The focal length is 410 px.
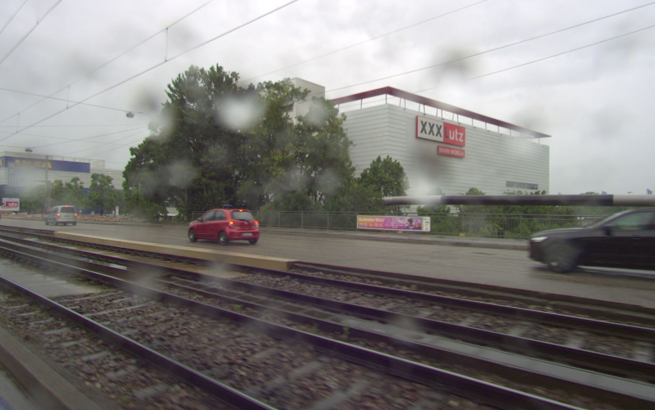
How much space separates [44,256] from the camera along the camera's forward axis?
13.0 meters

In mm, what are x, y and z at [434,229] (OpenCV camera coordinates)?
(5864, 1310, 22571)

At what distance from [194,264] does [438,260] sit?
23.6 ft

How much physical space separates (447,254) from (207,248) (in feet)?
28.0

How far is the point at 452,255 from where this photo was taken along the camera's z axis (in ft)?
45.5

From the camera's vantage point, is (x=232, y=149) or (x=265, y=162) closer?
(x=265, y=162)

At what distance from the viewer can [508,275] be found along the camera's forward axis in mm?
9497

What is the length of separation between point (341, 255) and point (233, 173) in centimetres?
3192

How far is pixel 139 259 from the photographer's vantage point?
1272 centimetres

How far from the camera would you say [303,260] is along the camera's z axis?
37.8ft

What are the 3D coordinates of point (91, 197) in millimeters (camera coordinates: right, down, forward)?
(-32733, -1054, 55213)

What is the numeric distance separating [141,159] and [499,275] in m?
40.1

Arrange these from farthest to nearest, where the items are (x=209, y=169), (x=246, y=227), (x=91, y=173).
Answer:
(x=91, y=173)
(x=209, y=169)
(x=246, y=227)

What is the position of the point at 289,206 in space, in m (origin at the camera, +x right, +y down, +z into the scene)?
(-3.02, 0.12, 31.83)

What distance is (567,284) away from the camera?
8.56 m

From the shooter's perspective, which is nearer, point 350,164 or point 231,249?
point 231,249

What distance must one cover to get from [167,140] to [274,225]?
87.3 ft

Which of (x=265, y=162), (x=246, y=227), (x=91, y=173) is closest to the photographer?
(x=246, y=227)

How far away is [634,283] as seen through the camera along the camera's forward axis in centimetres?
889

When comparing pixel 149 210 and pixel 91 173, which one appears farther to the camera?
pixel 149 210

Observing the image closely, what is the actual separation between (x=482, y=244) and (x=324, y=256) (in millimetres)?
8225

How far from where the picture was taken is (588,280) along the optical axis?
363 inches

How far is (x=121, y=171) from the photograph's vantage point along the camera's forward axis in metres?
41.9
